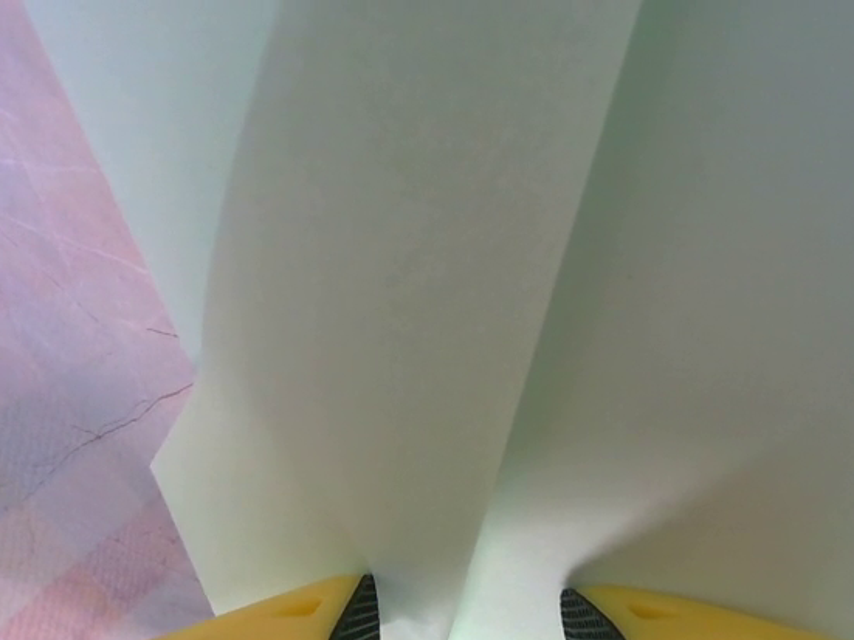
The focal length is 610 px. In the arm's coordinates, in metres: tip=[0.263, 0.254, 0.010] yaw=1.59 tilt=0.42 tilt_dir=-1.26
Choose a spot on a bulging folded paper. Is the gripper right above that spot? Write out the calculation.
Bulging folded paper: at (447, 310)
Where the gripper would land: (489, 583)
Error right in the image ≈ -0.004 m
Error up in the image ≈ 0.049 m
Image right, in the arm's axes = (cos(yaw), sin(yaw)) = (cos(1.59), sin(1.59)) = (-0.019, 1.000)
Image up, in the arm's axes = (-sin(yaw), cos(yaw)) = (-1.000, -0.019)
Move = error right · image right + error up · image up = -0.004 · (-0.019, 1.000) + 0.049 · (-1.000, -0.019) = (-0.049, -0.005) m
Target = tip + move = (0.263, 0.254) + (-0.049, -0.005) = (0.214, 0.249) m
Distance to move = √((-0.049)² + (-0.005)²) = 0.049 m
Lined up (within 0.02 m)? 0.049 ≥ 0.02, so no
